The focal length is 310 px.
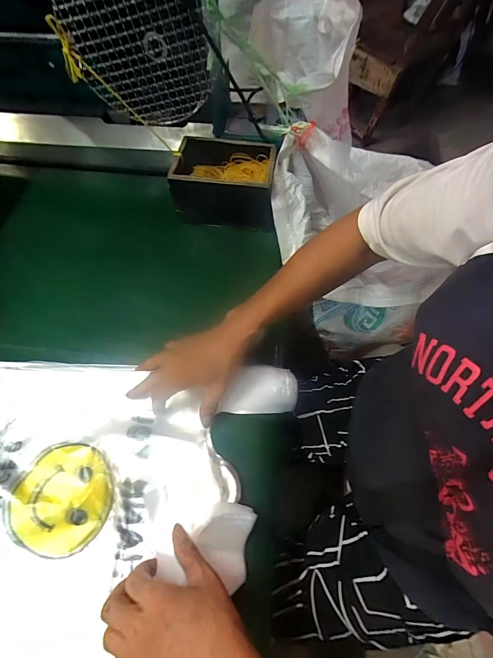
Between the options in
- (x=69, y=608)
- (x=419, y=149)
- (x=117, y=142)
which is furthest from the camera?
(x=419, y=149)

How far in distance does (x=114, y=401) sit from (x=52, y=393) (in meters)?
0.09

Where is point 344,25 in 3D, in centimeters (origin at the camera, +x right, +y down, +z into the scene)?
(18.6, -57.6, 58.4)

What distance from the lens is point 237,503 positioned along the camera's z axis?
0.35 metres

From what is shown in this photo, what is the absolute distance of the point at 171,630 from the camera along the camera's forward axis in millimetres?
251

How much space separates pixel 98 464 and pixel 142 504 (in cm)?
7.2

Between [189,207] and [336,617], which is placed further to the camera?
[189,207]

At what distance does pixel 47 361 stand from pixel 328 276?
1.374 ft

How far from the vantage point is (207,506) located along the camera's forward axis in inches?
14.06

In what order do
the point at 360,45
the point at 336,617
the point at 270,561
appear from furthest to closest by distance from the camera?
1. the point at 360,45
2. the point at 270,561
3. the point at 336,617

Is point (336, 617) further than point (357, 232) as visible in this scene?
Yes

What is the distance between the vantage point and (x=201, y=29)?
0.39 meters

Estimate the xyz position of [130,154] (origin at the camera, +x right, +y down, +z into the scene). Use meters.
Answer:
(-0.225, -0.340, 0.599)

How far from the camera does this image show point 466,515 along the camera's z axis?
0.23 metres

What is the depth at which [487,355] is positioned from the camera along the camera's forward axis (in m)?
0.23

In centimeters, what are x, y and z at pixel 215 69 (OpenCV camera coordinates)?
(-4.6, -38.2, 45.3)

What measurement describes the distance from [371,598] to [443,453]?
0.28 metres

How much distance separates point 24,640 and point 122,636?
13.0cm

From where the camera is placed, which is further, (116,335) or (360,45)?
(360,45)

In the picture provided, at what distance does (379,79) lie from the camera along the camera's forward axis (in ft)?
4.15

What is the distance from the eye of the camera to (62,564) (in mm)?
337

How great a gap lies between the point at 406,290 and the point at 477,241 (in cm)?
17.1

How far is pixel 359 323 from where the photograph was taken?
0.64 m
